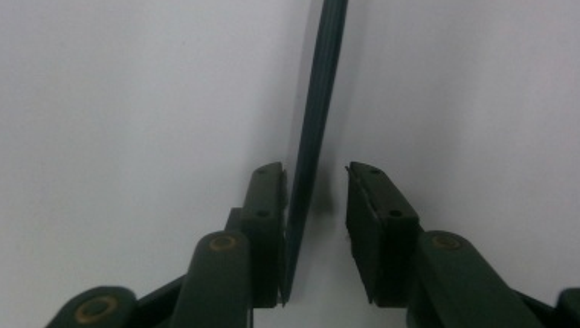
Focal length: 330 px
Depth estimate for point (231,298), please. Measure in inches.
2.1 inches
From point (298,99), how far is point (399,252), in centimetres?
6.2 centimetres
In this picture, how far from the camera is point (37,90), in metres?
0.112 metres
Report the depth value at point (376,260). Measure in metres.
0.075 metres
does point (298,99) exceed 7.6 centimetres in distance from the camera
Yes
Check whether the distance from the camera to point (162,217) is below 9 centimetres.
No
